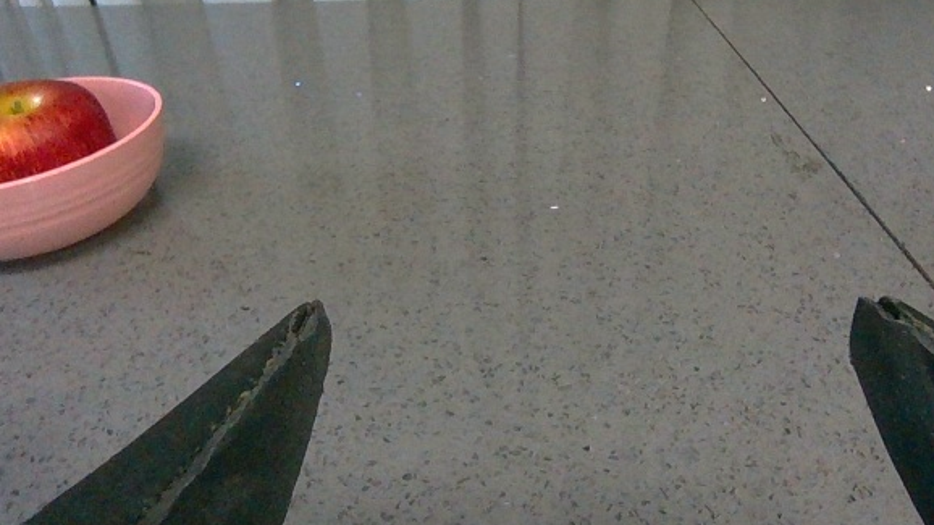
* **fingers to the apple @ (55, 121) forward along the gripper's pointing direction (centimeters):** 22.2
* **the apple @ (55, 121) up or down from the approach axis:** down
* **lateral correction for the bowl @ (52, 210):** left
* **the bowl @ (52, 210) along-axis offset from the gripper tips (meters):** 0.167
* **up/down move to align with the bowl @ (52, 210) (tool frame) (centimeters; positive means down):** 9.2
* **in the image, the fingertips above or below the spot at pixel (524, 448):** above
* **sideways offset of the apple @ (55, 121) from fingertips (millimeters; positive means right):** -249
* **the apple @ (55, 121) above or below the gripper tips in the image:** above
